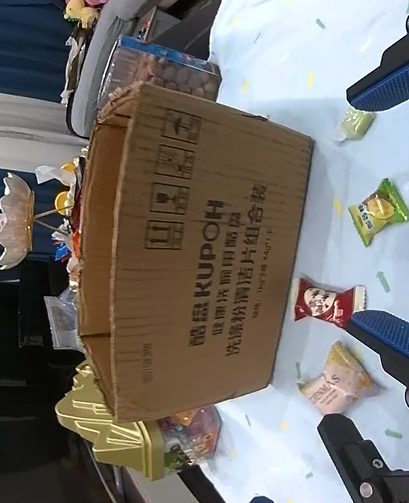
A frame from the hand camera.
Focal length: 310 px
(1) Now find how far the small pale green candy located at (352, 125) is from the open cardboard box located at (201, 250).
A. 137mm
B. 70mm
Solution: A
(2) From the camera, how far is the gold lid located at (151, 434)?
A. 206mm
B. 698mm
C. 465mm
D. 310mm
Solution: D
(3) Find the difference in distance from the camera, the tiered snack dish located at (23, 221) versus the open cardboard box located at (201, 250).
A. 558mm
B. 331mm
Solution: B
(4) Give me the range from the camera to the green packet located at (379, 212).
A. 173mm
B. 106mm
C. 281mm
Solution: A
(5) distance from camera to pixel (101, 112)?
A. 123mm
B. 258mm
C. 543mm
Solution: B
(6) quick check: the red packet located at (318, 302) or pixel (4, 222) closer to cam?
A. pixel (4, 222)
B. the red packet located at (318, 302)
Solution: B
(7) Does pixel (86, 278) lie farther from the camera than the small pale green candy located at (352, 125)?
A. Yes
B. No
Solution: A
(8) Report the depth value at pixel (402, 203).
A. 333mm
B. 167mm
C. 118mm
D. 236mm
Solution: B
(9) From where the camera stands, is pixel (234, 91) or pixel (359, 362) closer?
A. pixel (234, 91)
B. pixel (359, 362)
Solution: B
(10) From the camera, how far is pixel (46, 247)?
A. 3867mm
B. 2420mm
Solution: B
